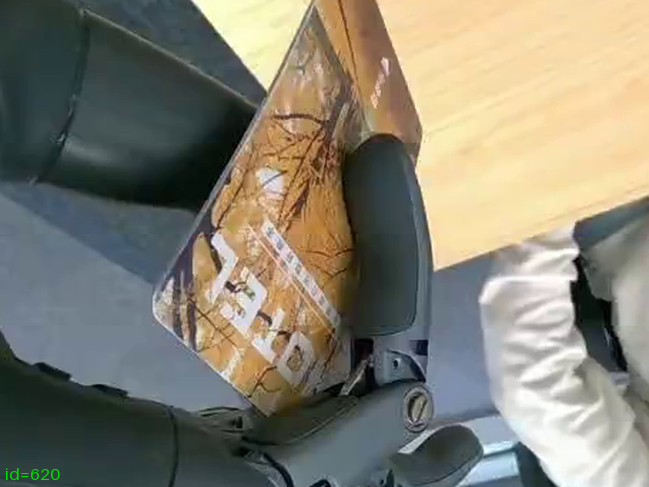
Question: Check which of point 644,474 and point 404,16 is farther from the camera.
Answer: Point 644,474.

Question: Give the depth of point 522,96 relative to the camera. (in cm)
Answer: 41 cm.

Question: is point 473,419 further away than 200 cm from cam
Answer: Yes.

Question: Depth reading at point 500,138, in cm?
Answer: 45 cm.

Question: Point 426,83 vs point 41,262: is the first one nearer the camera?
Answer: Yes.

